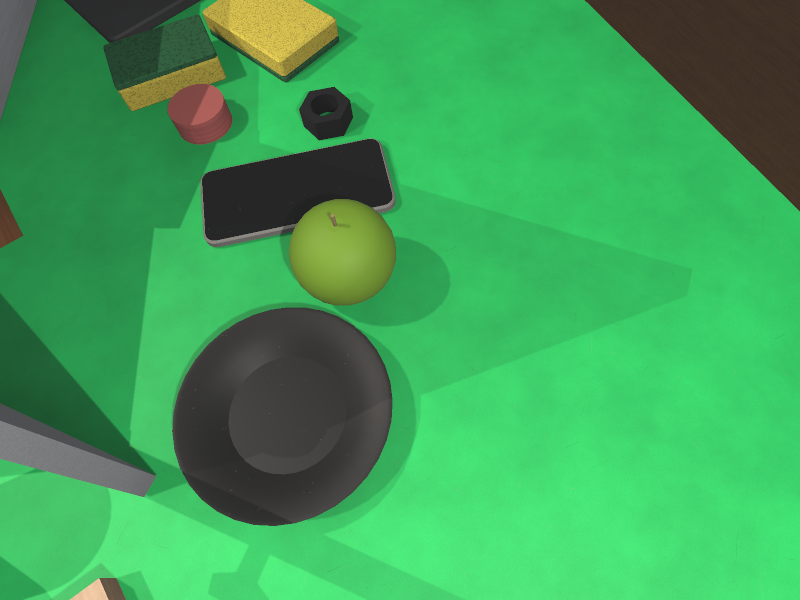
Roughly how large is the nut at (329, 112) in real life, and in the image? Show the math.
Real size ≈ 4.3 cm
Endpoints: (302, 118), (351, 108)
Size in pixels = √((351 − 302)² + (118 − 108)²) = 50 px
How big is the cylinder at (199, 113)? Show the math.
Real size ≈ 5.3 cm
Endpoints: (187, 87), (213, 141)
Size in pixels = √((213 − 187)² + (141 − 87)²) = 60 px
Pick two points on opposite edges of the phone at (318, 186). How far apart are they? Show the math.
Real size ≈ 15.3 cm
Endpoints: (202, 211), (388, 172)
Size in pixels = √((388 − 202)² + (211 − 172)²) = 190 px
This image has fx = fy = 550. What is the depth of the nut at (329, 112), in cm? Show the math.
Distance = focal length × real size / size in pixels = 550 × 4.3 / 50 = 47.3 cm
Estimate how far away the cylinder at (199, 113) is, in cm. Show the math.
Distance = focal length × real size / size in pixels = 550 × 5.3 / 60 = 48.6 cm
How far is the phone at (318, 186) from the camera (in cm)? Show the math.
Distance = focal length × real size / size in pixels = 550 × 15.3 / 190 = 44.3 cm
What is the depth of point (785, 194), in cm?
150.0
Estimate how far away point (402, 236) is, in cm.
42.8
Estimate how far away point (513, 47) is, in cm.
51.6
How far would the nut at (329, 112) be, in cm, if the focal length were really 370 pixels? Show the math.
Distance = focal length × real size / size in pixels = 370 × 4.3 / 50 = 31.8 cm
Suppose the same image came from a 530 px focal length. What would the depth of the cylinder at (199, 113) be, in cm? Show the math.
Distance = focal length × real size / size in pixels = 530 × 5.3 / 60 = 46.8 cm
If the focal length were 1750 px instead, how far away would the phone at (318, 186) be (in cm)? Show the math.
Distance = focal length × real size / size in pixels = 1750 × 15.3 / 190 = 140.9 cm
